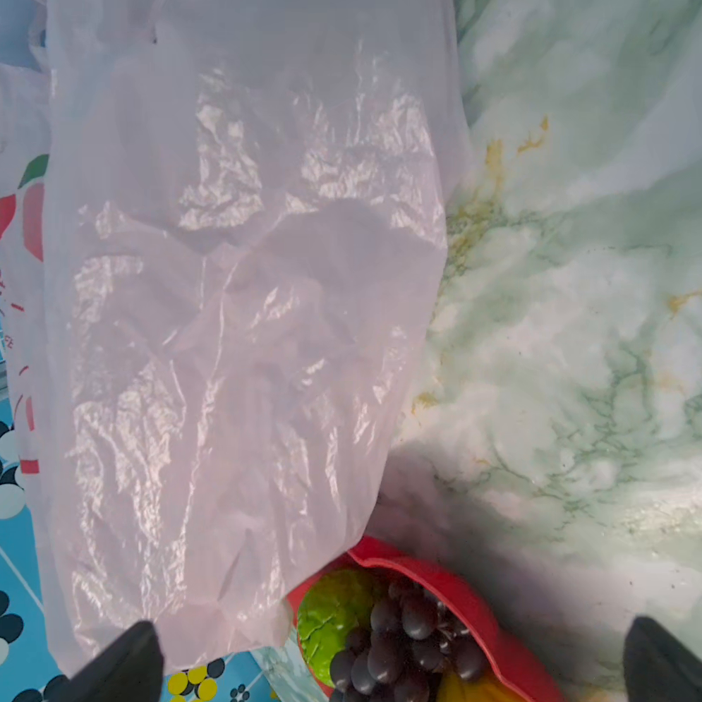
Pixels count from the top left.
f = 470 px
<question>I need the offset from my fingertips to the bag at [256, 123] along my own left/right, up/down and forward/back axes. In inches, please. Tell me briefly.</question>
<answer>Should be 1.6 inches left, 3.5 inches up and 4.0 inches forward.</answer>
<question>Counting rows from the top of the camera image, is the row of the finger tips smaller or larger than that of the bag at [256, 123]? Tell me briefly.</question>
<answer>The row number is larger for the finger tips.</answer>
